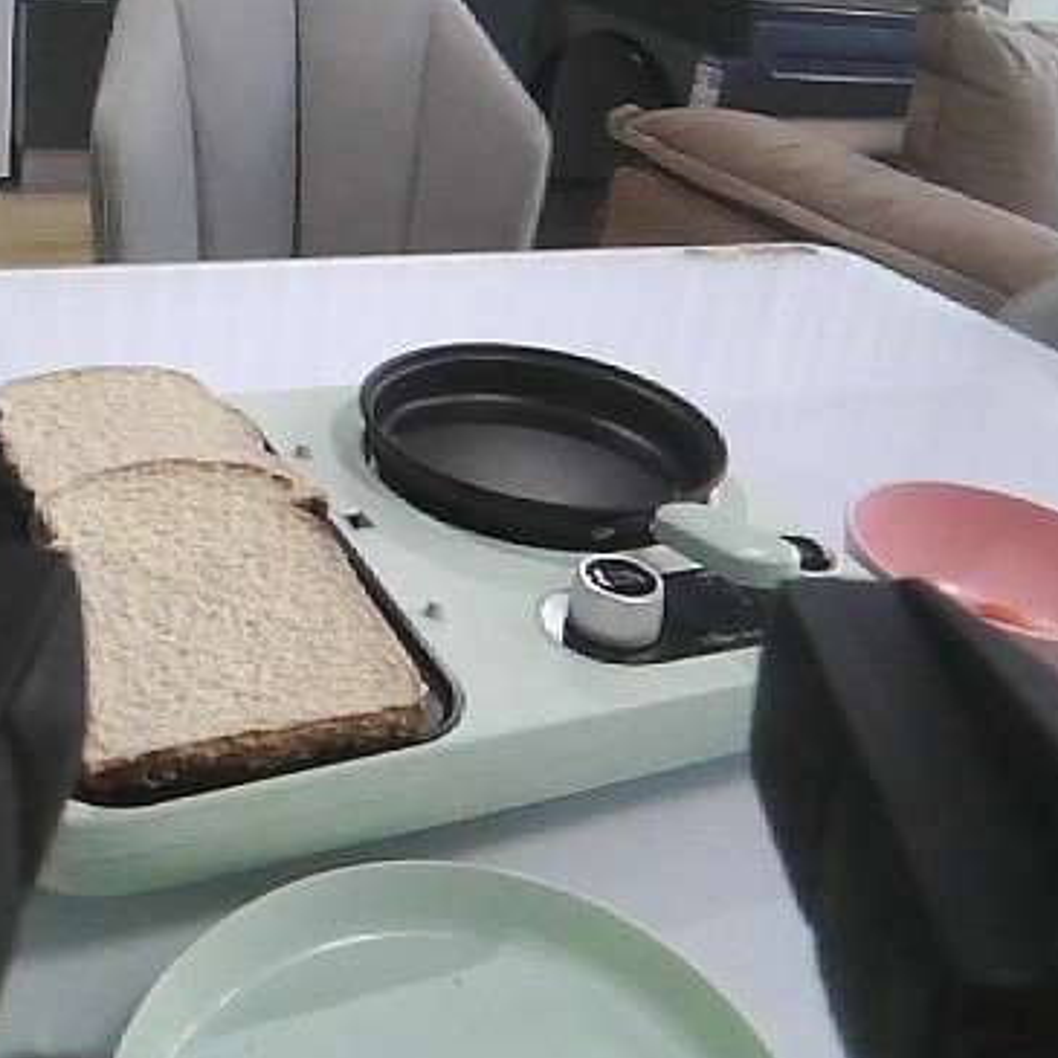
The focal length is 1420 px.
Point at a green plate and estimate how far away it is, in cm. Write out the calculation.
Location: (444, 978)
Edges: (163, 971), (702, 971)
Size in the image = 702 - 163 = 539 px
Physical size ≈ 15.6 cm
Distance = focal length · physical size / size in the image = 1420 · 15.6 / 539 = 41.1 cm
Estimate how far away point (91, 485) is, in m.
0.505
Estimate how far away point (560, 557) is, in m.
0.561
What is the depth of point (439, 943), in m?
0.438
